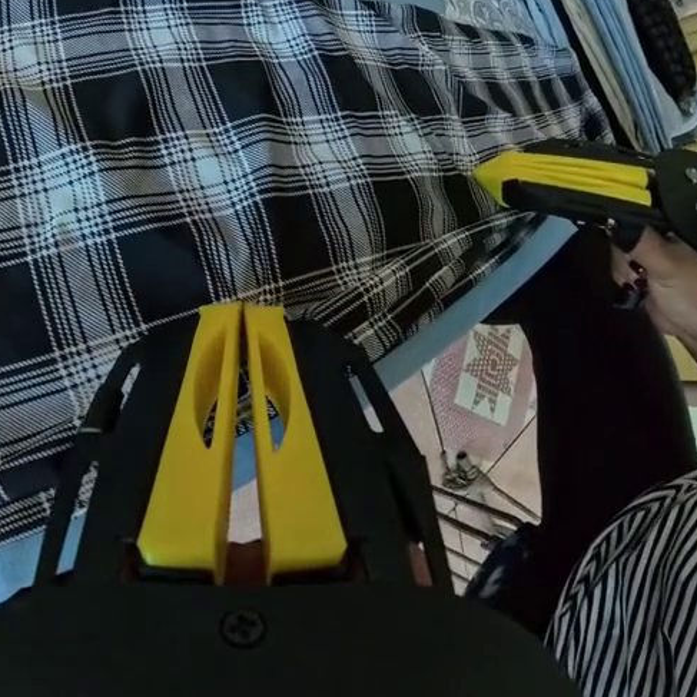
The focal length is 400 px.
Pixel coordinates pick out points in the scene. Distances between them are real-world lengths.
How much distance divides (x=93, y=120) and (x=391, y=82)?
255 mm

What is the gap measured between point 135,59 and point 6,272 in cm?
16.2

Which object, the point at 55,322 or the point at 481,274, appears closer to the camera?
the point at 55,322

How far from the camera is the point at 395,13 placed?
1.092 feet

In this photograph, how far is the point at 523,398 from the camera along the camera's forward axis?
5.736 feet

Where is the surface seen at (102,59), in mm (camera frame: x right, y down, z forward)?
(-145, -186, 178)

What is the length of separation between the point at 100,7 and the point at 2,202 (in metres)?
0.157

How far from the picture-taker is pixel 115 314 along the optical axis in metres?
0.189

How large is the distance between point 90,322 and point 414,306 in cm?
22.4

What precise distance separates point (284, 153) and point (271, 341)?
192 mm

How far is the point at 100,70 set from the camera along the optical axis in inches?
7.00

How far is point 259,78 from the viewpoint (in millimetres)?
239

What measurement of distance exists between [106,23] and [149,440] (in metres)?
0.280

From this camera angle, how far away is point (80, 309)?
0.179 m

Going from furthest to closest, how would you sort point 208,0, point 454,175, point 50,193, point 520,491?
1. point 520,491
2. point 454,175
3. point 208,0
4. point 50,193

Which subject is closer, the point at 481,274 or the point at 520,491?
the point at 481,274

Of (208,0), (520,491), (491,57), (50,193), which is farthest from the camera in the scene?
(520,491)

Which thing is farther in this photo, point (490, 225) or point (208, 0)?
point (490, 225)

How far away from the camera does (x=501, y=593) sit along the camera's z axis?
0.431 m

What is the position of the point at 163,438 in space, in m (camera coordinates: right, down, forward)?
(-0.037, 0.019, 0.075)

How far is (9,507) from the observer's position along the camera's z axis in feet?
0.471

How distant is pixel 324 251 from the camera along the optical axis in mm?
261

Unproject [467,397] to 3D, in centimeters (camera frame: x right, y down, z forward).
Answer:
(46.1, 18.5, 153.5)
